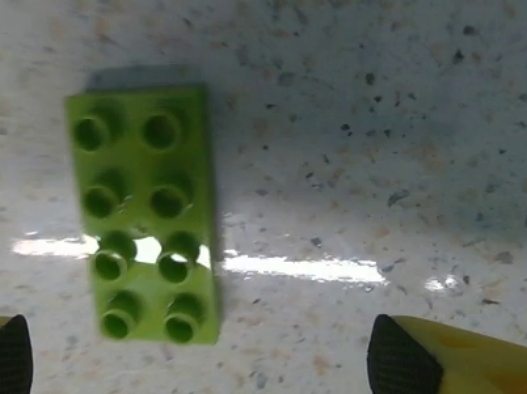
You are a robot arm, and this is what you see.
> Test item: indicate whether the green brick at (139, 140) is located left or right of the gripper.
left
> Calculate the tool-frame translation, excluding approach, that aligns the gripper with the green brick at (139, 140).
left 0.013m, up 0.026m
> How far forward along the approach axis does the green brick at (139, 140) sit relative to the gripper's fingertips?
0.032m
